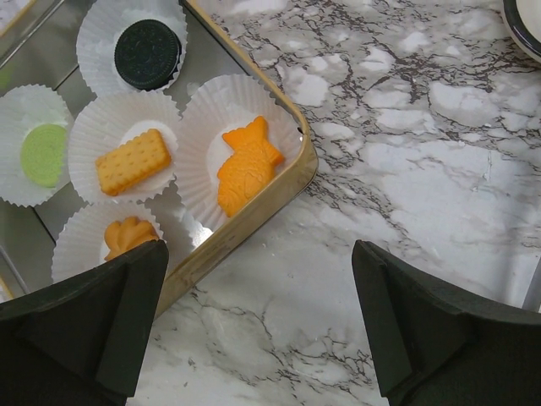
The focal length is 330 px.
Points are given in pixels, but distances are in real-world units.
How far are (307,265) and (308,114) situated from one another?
9.5cm

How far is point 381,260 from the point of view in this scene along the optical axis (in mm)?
115

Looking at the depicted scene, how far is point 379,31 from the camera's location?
0.679ft

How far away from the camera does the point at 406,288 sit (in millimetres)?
91

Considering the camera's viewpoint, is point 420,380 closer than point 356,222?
Yes

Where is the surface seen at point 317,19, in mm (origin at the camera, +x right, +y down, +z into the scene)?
(29, -123, 216)

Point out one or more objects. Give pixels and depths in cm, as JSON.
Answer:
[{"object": "gold-rimmed tin", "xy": [283, 188], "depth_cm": 17.1}]

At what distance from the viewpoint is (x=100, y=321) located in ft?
0.304

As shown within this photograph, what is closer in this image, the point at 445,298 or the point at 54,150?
the point at 445,298

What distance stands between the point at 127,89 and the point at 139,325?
0.170 metres

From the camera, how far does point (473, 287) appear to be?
184 mm

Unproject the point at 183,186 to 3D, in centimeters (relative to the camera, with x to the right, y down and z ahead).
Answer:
(-5.4, -1.2, 19.7)

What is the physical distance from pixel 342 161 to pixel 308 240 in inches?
2.11

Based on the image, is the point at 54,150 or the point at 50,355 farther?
the point at 54,150

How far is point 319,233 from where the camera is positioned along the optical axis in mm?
204

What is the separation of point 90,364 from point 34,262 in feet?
0.615

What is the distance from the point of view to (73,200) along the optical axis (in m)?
0.240

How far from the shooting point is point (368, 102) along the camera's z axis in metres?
0.205
